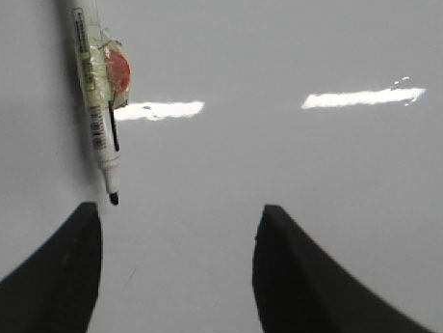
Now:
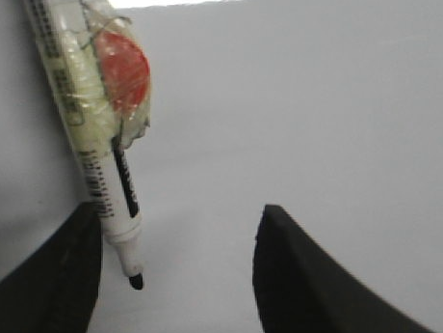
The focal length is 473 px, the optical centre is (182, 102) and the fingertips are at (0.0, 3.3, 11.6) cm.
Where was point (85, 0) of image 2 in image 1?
[101, 27]
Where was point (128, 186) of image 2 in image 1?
[115, 132]
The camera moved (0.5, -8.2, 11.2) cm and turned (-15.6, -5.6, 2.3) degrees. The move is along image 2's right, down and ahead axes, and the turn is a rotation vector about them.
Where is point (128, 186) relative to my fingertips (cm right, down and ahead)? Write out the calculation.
Same point in image 1: (115, 132)
Lens distortion: small
Without the rotation = (115, 132) rotated by (15.6, 5.6, -2.3) degrees = (160, 4)
Parallax in y = 4 - 186 = -182 px
Pixels from centre = 4 - 102 = -98 px
Depth = (focal length * move down - pixels from centre * move ahead) / parallax = (473 * (-8.2) - (-98) * 11.2) / (-182) = (-3878.6 - (-1097.6)) / (-182) = -2781 / (-182) = 15.3 cm
Right of the camera = (x - centre x) * depth / focal length = (128 - 182) * 15.3 / 473 = -1.7 cm
Down from the camera = (y - centre y) * depth / focal length = (186 - 102) * 15.3 / 473 = 2.7 cm
From the fingertips = (right, down, depth) - fingertips = (-1.7, 2.7, 15.3) - (0.0, 3.3, 11.6) = (-1.7, -0.6, 3.7) cm
Between the fingers? no
